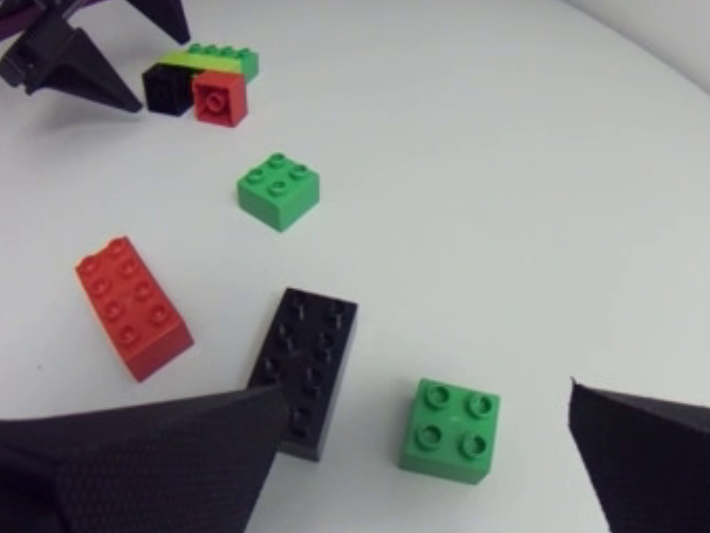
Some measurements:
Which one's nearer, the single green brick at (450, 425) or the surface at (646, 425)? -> surface at (646, 425)
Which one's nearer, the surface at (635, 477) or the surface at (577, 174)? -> surface at (635, 477)
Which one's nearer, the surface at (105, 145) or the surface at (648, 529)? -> surface at (648, 529)
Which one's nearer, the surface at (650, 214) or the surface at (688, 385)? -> surface at (688, 385)
